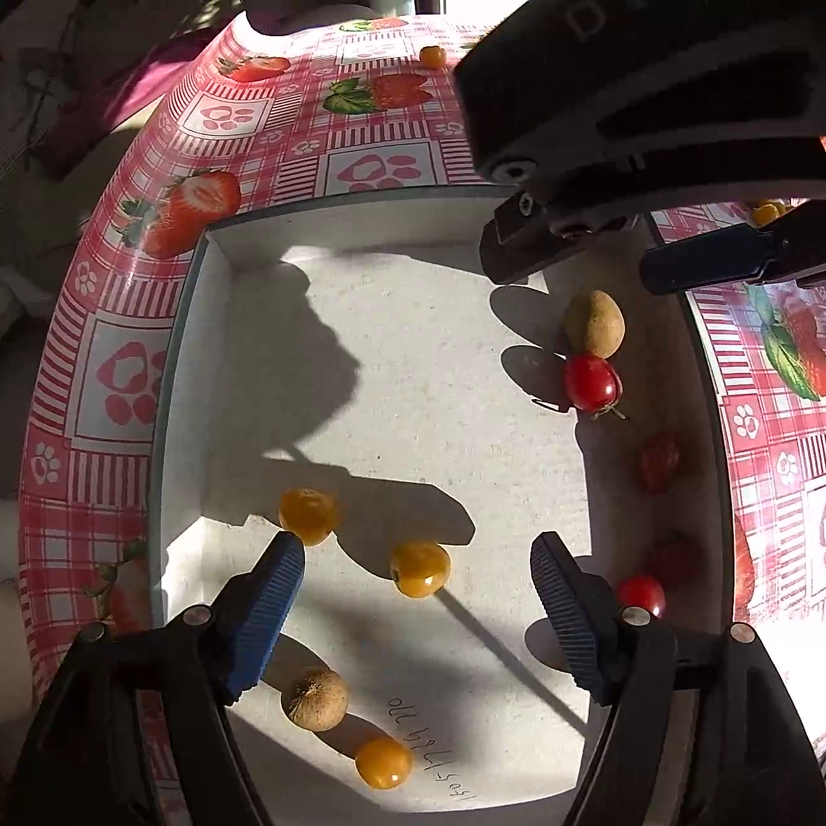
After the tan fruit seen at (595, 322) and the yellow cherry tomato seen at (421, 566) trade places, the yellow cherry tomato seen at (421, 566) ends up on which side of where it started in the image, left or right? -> right
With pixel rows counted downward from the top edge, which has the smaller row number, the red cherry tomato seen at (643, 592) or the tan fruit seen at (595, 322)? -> the tan fruit
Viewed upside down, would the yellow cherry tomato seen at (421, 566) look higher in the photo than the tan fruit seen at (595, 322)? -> yes
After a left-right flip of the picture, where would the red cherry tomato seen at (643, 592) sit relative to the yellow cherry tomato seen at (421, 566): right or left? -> left
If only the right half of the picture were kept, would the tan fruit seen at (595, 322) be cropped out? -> no
